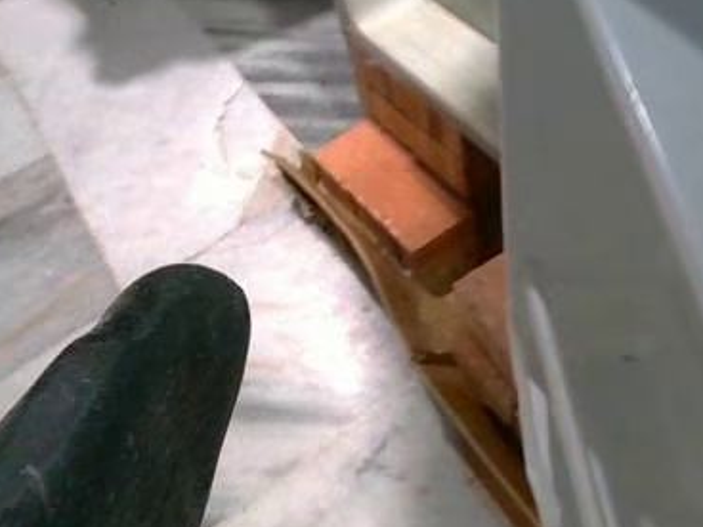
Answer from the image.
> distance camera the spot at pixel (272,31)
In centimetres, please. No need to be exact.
118 centimetres.
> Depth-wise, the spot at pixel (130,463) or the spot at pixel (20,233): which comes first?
The spot at pixel (130,463).
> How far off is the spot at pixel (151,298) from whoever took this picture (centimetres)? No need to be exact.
9 centimetres.
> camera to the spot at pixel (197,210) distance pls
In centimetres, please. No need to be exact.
101 centimetres.
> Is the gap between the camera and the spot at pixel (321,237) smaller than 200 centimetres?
Yes.
